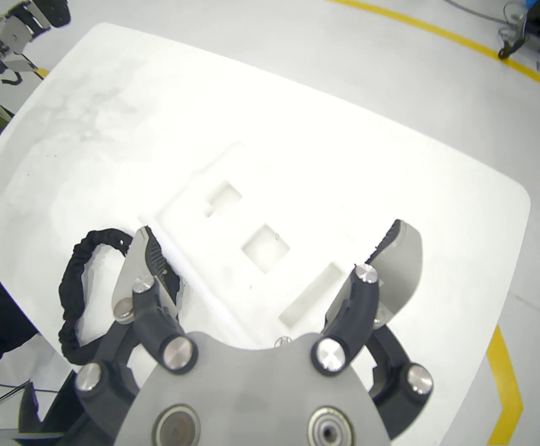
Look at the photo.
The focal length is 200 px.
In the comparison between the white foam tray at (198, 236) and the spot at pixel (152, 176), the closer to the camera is the white foam tray at (198, 236).
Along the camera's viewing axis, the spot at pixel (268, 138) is 0.34 m out.
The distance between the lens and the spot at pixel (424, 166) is 0.30 m.
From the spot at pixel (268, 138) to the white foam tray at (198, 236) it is 0.20 m.
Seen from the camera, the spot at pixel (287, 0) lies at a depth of 0.46 m.
